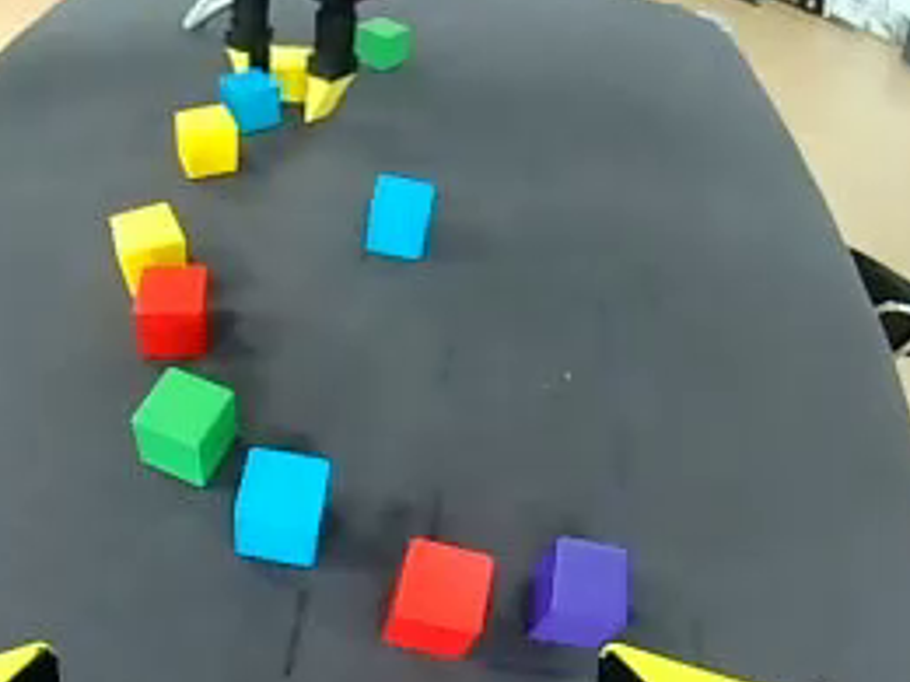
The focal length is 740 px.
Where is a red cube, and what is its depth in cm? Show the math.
Location: (439, 592)
Endpoints: (395, 590), (487, 610)
Size in the image = sqrt((487 - 395)^2 + (610 - 590)^2) = 94 px
Physical size ≈ 3.1 cm
Distance = focal length * physical size / size in the image = 740 * 3.1 / 94 = 24.4 cm
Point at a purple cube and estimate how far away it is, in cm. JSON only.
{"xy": [579, 585], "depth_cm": 24.4}
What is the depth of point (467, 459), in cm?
30.6
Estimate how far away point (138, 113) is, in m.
0.458
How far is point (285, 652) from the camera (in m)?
0.250
